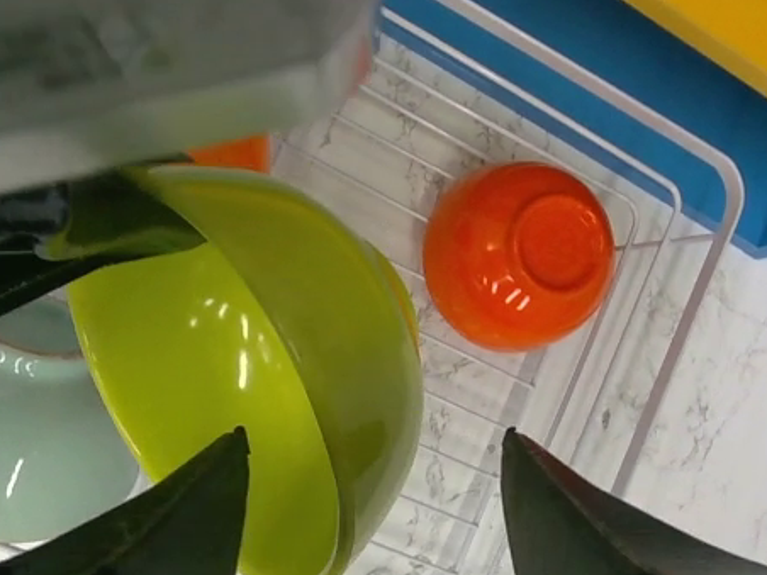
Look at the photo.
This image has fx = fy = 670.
Query: Given that the orange bowl at (x=518, y=246) won't move, must the lime green bowl at (x=323, y=297) go left or right to reach it?
Result: Right.
Query: Measured from the camera, is the lime green bowl at (x=323, y=297) closer or farther than the orange bowl at (x=518, y=246)?
Result: Closer.
